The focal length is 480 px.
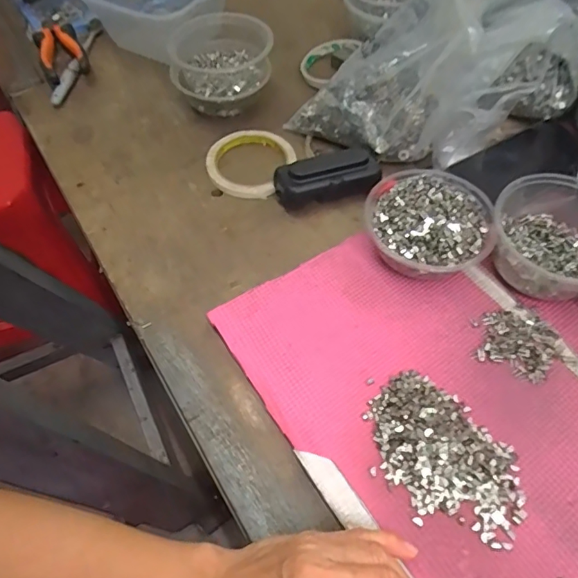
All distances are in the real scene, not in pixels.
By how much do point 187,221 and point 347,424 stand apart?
0.854ft

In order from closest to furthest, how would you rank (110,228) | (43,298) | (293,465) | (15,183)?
(293,465) < (110,228) < (43,298) < (15,183)

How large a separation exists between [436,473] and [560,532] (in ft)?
0.291

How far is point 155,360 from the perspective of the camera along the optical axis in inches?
16.37

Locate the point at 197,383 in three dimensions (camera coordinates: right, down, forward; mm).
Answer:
(-76, 79, 402)

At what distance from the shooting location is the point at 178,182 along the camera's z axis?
532 millimetres

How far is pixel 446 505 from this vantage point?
33.8 centimetres

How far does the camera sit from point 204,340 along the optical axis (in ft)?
1.387

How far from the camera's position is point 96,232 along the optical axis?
48.3 centimetres

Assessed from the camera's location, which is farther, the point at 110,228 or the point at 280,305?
the point at 110,228

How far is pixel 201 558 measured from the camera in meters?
0.314

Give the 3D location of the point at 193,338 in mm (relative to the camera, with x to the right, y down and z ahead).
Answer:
(-84, 44, 424)

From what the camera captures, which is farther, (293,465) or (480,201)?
(480,201)

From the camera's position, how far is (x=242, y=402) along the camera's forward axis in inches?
15.40

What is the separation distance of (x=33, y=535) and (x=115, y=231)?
0.914 ft

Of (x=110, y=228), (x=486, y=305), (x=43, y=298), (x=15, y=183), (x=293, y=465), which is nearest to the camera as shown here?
(x=293, y=465)

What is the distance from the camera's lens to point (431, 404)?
367 millimetres

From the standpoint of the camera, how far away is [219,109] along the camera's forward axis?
0.567 metres

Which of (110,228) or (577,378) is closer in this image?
(577,378)

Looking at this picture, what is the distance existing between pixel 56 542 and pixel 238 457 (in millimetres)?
130

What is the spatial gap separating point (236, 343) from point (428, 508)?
0.624 feet

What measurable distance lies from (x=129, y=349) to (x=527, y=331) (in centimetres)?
85.8

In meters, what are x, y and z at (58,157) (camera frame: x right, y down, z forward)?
(-0.276, -0.158, 0.579)
